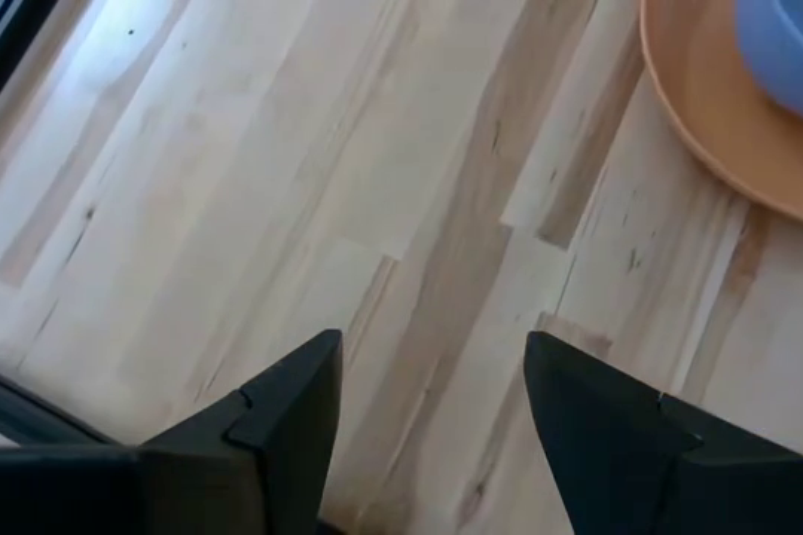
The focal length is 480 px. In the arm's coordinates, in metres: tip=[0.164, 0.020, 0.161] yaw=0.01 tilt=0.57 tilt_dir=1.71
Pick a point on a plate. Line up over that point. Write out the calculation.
Plate: pixel (793, 162)
Where the gripper would land: (445, 368)
Gap right in the image ≈ 0.217 m
Gap up in the image ≈ 0.122 m
Image right, in the arm's axes = (cos(yaw), sin(yaw)) = (cos(0.01), sin(0.01)) = (1.000, 0.010)
Image up, in the arm's axes = (-sin(yaw), cos(yaw)) = (-0.010, 1.000)
Move = gap right * image right + gap up * image up = 0.217 * (1.000, 0.010) + 0.122 * (-0.010, 1.000) = (0.216, 0.124) m
Target = tip + move = (0.164, 0.020) + (0.216, 0.124) = (0.380, 0.144) m
Length of the move = sqrt(0.216^2 + 0.124^2) = 0.249 m
Lined up before the move (within 0.02 m)? 0.249 >= 0.02, so no
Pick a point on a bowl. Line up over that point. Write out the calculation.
Bowl: pixel (800, 83)
Where the gripper would land: (445, 368)
Gap right in the image ≈ 0.184 m
Gap up in the image ≈ 0.139 m
Image right, in the arm's axes = (cos(yaw), sin(yaw)) = (cos(0.01), sin(0.01)) = (1.000, 0.010)
Image up, in the arm's axes = (-sin(yaw), cos(yaw)) = (-0.010, 1.000)
Move = gap right * image right + gap up * image up = 0.184 * (1.000, 0.010) + 0.139 * (-0.010, 1.000) = (0.183, 0.141) m
Target = tip + move = (0.164, 0.020) + (0.183, 0.141) = (0.347, 0.161) m
Length of the move = sqrt(0.183^2 + 0.141^2) = 0.231 m
Lined up before the move (within 0.02 m)? 0.231 >= 0.02, so no
